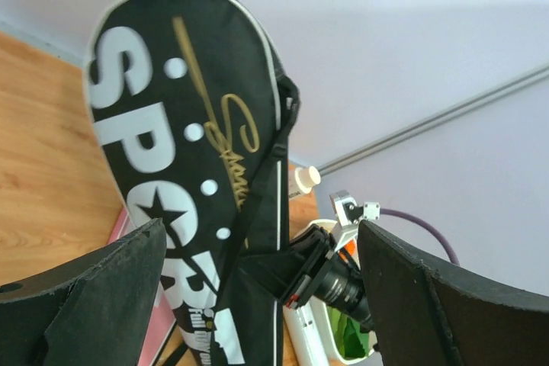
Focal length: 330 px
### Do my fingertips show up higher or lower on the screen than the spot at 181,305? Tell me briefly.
In the 2D image, the fingertips appear higher than the spot at 181,305.

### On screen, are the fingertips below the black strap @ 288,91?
Yes.

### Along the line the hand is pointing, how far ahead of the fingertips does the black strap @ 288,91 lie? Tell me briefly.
237 millimetres in the pointing direction.

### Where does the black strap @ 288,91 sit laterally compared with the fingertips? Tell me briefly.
28 millimetres to the right, roughly.

